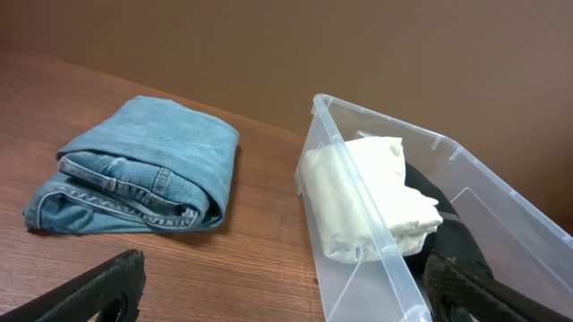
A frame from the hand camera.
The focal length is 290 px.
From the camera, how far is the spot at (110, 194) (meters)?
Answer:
0.281
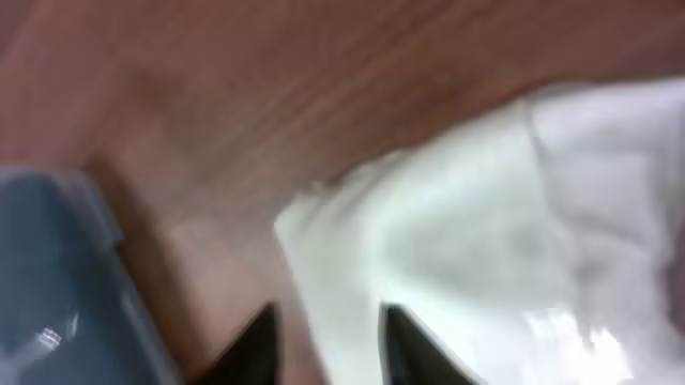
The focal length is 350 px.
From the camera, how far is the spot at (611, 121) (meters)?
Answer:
0.155
